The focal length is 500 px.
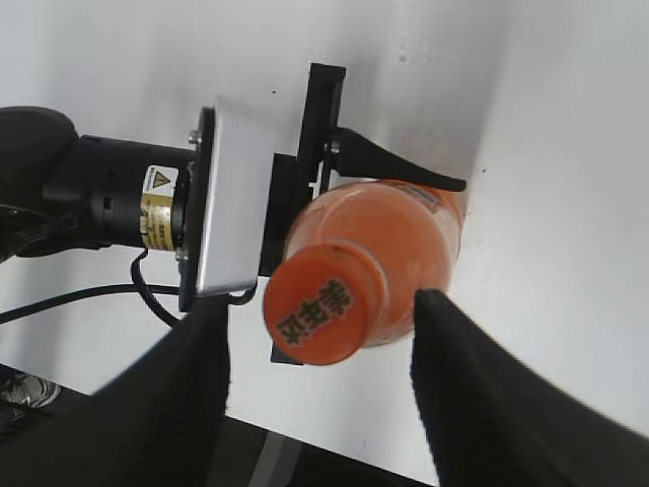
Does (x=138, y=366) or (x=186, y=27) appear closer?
(x=138, y=366)

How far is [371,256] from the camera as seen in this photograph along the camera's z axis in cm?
13.5

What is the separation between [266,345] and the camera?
395 mm

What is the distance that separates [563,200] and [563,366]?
4.33 inches

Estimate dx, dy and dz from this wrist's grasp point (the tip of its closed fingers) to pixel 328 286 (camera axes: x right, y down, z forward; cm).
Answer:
(0.1, -1.0, 0.2)

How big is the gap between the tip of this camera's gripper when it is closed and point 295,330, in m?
0.008

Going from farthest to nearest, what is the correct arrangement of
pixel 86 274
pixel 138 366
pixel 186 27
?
pixel 86 274, pixel 186 27, pixel 138 366

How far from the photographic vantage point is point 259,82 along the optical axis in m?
0.38

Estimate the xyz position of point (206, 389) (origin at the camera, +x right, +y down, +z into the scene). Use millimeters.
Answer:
(-24, 32, 99)

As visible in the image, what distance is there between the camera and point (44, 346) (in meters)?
0.47

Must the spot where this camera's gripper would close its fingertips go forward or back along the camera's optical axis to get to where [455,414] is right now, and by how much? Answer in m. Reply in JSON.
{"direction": "back", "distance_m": 0.031}

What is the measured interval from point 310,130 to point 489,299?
0.18 metres

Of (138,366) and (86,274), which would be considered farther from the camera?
(86,274)

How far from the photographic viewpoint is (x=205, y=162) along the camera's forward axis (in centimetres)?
18.1

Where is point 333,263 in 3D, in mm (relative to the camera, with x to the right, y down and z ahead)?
(2, 9, 125)

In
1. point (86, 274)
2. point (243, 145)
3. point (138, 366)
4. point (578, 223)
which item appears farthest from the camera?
point (86, 274)

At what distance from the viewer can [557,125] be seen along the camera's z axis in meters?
0.32

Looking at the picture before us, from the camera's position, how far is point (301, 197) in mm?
242

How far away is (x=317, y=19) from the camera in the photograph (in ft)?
1.17

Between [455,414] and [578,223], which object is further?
[578,223]

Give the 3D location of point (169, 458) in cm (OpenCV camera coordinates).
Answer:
(-2.4, 3.6, 7.8)

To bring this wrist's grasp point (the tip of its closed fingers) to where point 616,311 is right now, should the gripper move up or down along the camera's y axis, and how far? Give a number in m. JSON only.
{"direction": "down", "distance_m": 0.029}

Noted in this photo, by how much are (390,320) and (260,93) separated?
0.28m

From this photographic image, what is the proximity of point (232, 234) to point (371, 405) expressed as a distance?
0.794ft

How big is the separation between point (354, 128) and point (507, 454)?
1.008 feet

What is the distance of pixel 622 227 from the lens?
0.31m
